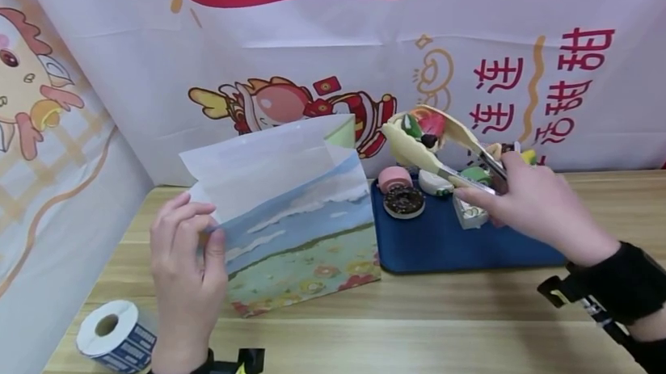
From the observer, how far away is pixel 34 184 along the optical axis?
1.793 feet

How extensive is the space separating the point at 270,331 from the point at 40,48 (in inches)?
22.18

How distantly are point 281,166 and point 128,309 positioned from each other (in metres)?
0.276

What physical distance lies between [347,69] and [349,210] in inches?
9.69

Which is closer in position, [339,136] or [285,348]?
[339,136]

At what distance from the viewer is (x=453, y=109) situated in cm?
64.8

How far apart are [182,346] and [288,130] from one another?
267mm

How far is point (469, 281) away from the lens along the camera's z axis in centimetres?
57.1

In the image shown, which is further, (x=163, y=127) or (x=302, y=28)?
(x=163, y=127)

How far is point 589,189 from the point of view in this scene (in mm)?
679

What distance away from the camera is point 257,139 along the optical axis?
0.456 m

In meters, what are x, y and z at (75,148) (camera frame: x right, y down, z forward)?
(-0.399, -0.067, 0.606)

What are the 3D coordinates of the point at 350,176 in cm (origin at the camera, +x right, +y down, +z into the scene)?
(1.8, -1.3, 41.1)

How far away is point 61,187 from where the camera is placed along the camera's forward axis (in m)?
0.597

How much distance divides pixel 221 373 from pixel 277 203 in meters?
0.178

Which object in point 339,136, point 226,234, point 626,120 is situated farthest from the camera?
point 626,120

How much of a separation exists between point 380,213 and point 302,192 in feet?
0.997

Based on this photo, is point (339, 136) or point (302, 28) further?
point (302, 28)

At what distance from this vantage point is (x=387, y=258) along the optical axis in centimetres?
60.6

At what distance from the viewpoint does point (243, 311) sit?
0.559 m

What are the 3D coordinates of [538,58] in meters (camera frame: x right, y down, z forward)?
(0.294, -0.205, 0.539)

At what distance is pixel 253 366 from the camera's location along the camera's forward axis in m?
0.406

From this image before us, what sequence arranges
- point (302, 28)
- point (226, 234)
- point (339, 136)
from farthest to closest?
point (302, 28) > point (339, 136) > point (226, 234)
